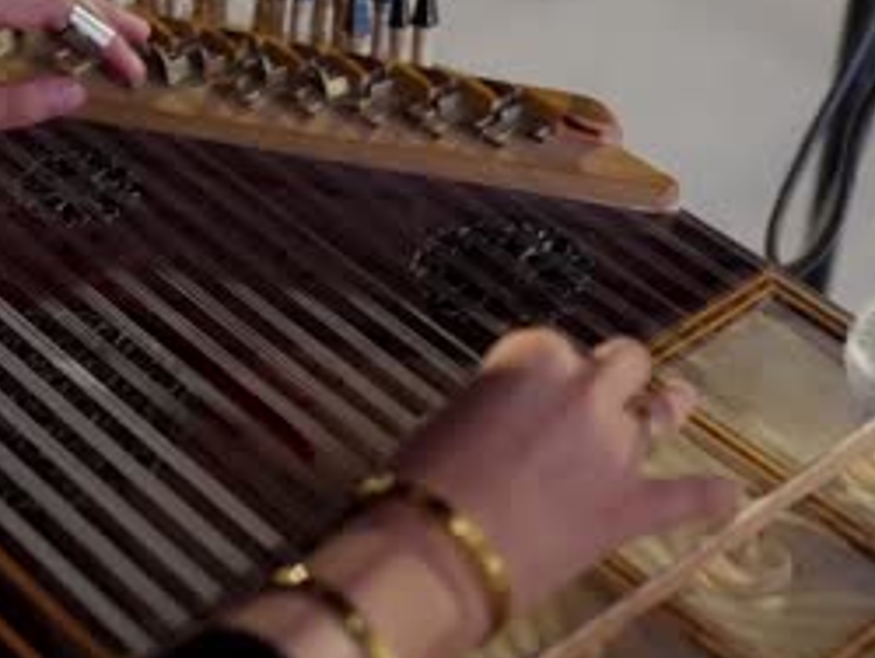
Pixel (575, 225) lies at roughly 1.51 m from the camera.
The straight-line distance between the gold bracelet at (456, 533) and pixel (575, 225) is 0.36 m.
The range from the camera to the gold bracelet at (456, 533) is 1.18 m.
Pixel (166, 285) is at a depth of 1.45 m.
